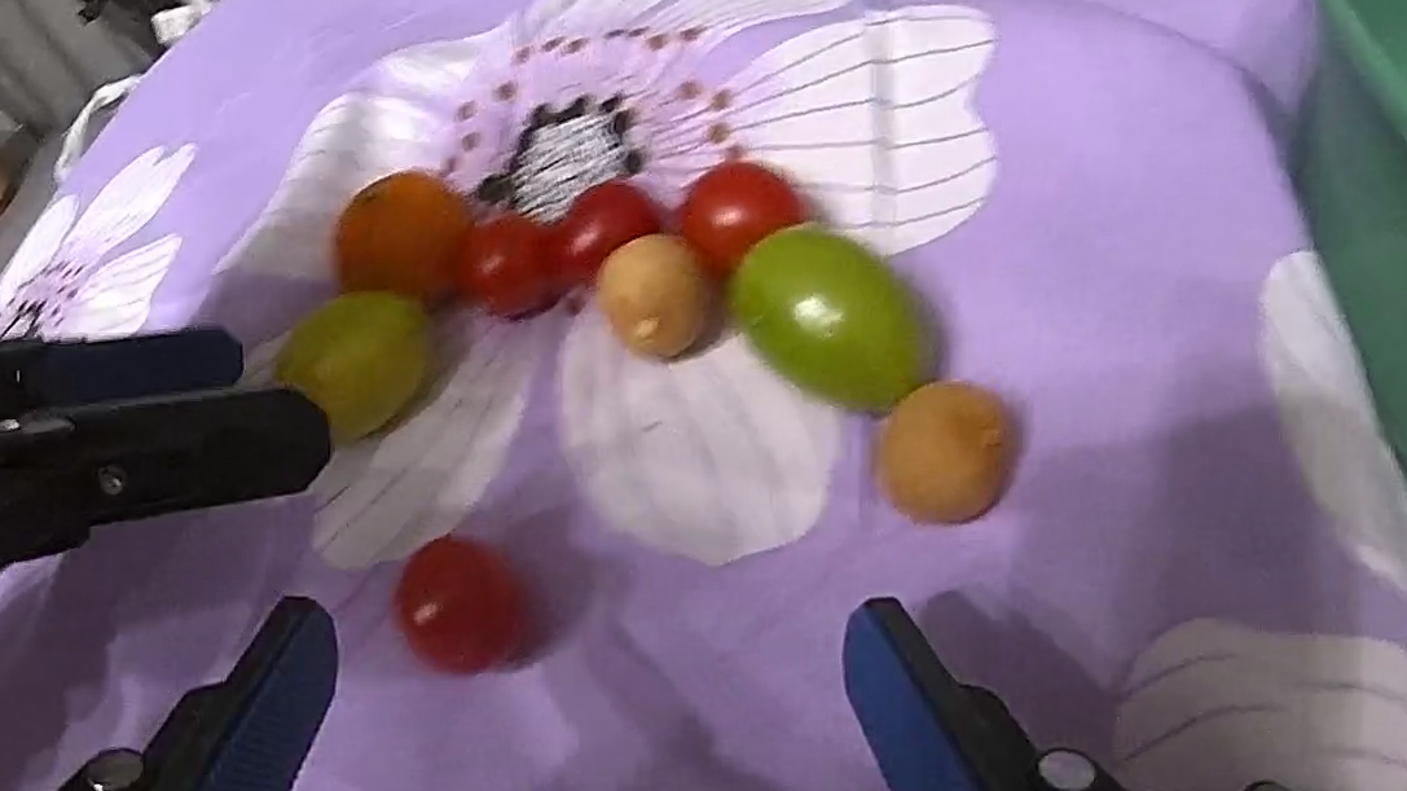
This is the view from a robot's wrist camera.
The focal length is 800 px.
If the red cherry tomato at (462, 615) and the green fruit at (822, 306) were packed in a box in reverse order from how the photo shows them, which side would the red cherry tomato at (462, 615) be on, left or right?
Right.
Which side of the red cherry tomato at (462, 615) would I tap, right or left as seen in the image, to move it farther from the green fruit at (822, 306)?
Right.
